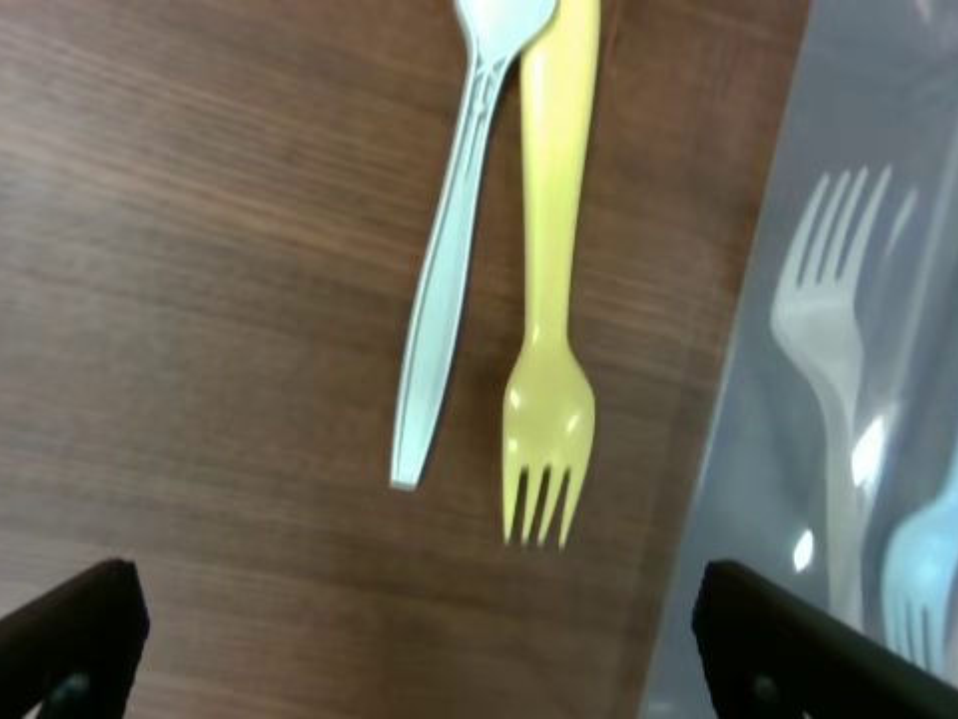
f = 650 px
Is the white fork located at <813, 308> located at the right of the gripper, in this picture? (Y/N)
Y
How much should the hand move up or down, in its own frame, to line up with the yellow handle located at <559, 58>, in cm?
In gripper coordinates, the vertical correction needed to align with the yellow handle located at <559, 58> is 6.9 centimetres up.
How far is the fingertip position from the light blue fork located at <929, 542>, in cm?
About 19.6 centimetres from the light blue fork located at <929, 542>.
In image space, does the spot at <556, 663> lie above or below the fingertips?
In the picture, the spot at <556, 663> is below the fingertips.
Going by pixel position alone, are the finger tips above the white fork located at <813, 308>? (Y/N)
N.
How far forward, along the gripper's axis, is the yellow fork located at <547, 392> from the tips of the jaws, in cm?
About 8.5 centimetres.
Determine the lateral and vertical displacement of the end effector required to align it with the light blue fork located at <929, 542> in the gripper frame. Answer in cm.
The sideways and vertical offset from the gripper's axis to the light blue fork located at <929, 542> is 16.1 centimetres right and 6.9 centimetres down.
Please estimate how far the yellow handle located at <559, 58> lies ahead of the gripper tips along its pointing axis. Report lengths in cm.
12.3 centimetres in the pointing direction.
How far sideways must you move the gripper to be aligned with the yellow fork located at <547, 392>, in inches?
Should be 1.3 inches right.
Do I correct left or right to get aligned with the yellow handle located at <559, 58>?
For the yellow handle located at <559, 58>, it's right.
